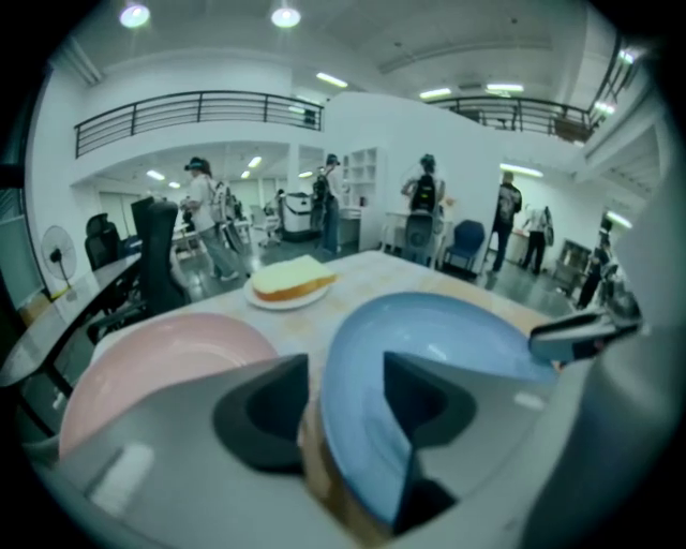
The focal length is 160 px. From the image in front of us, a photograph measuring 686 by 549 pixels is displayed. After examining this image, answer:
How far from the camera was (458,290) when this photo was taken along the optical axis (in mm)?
314

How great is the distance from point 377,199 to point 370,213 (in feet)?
1.017

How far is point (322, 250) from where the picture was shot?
293.7 cm

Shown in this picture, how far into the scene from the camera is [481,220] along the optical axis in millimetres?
1773

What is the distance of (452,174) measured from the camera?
6.057 feet

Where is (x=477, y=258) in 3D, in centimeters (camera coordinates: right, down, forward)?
(193.2, -24.2, 194.7)

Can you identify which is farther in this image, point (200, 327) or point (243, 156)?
point (243, 156)

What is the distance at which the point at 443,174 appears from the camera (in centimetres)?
193.9

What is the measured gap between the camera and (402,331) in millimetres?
184

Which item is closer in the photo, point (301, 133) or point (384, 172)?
point (384, 172)

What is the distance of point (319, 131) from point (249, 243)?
11.460ft

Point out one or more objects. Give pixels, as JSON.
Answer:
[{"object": "blue plate", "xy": [359, 430]}]

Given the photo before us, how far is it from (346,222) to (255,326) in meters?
3.146

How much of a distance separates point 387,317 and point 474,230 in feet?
7.765

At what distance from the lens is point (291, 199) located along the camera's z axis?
120.20 inches

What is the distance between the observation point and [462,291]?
0.310m

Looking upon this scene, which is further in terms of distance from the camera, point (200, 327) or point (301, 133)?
point (301, 133)

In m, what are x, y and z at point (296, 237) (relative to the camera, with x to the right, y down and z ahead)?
(-1.032, -0.821, 3.342)
